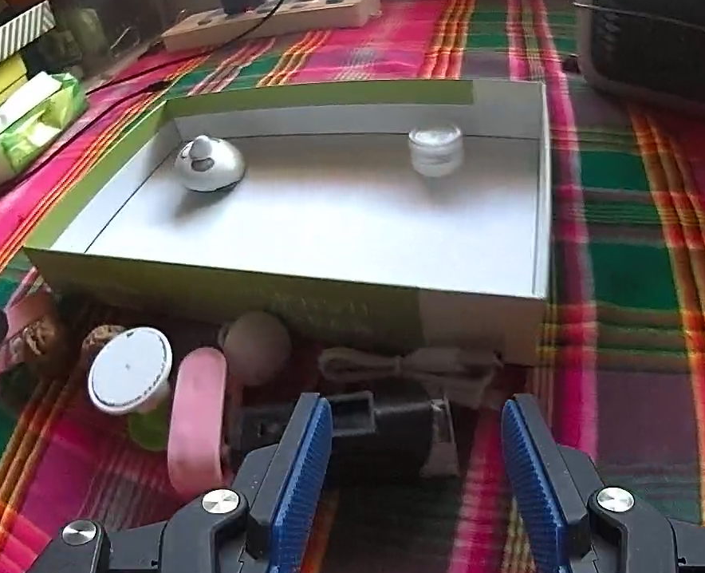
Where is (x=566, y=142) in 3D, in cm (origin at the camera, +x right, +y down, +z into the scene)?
(11.7, -8.0, 24.5)

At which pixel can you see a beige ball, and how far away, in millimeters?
(257, 347), 163 millimeters

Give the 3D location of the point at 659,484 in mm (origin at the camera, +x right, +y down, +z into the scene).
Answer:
(92, 62, 120)

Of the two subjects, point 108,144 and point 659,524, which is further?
point 108,144

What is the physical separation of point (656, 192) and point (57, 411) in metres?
0.299

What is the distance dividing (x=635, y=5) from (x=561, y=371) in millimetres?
221

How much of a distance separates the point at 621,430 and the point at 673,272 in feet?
0.258

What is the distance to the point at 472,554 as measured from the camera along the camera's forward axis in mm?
122

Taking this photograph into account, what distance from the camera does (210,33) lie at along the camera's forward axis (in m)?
0.488

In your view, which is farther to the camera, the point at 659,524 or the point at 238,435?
the point at 238,435

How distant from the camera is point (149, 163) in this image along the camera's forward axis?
0.296 m

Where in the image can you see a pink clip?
[197,419]

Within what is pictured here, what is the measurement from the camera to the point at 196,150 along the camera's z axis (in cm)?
25.7

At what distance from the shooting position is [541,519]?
77 millimetres

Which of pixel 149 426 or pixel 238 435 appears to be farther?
pixel 149 426

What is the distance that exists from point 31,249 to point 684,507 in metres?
0.292

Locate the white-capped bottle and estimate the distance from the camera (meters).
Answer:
(133, 371), 0.151 meters

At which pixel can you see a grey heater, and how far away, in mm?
[671, 4], 199 mm

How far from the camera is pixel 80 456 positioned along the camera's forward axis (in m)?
0.168

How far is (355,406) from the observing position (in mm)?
139

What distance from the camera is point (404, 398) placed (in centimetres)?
14.0
